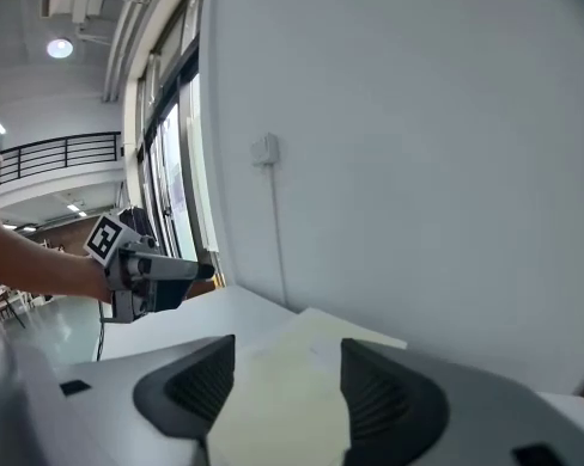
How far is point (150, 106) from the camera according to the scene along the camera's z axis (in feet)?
5.88

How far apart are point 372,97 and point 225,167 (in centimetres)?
58.2

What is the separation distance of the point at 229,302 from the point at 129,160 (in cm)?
392.7

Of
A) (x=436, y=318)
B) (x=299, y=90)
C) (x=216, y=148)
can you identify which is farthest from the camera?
(x=216, y=148)

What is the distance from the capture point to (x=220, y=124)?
678mm

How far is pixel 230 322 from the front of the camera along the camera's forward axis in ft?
1.66

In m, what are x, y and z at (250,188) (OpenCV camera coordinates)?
(-0.148, -0.163, 0.636)

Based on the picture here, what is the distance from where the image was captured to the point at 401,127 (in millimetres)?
326

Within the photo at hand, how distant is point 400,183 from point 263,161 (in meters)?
0.39

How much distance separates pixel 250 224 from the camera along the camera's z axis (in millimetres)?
669

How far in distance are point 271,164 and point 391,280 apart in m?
0.48

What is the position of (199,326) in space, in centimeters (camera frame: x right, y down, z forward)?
(-29.3, 29.2, 48.4)

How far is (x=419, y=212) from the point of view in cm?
33.7

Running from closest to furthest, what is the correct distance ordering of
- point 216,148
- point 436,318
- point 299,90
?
1. point 436,318
2. point 299,90
3. point 216,148

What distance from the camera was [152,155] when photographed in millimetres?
2252

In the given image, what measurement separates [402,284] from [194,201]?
5.558ft

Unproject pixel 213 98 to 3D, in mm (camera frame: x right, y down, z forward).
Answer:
(-337, -597, 664)

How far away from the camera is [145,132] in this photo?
213.2 cm

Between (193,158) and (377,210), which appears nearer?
(377,210)

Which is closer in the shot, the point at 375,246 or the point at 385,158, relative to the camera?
the point at 385,158

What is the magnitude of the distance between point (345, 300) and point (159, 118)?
9.068ft

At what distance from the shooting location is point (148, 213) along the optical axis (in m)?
2.73

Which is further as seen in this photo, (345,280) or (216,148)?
(216,148)
